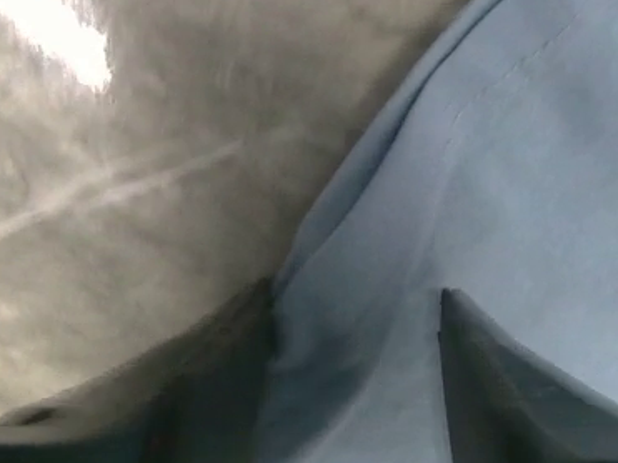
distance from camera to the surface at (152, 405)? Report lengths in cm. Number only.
8.3

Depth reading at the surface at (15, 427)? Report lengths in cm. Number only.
7.2

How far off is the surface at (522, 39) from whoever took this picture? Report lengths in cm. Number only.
13.2

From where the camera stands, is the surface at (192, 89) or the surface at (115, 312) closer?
surface at (192, 89)

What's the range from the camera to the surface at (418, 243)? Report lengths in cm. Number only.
15.1

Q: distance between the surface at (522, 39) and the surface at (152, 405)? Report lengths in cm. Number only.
10.1

